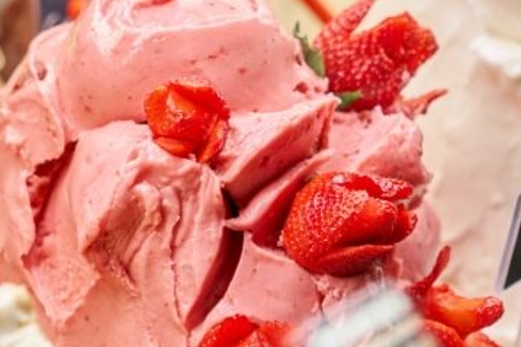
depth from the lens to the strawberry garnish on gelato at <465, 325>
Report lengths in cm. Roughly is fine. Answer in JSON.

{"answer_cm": 64}

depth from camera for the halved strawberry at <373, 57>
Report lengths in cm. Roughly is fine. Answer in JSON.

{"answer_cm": 68}

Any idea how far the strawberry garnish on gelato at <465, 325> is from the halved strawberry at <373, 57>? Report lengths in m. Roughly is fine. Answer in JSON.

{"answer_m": 0.11}

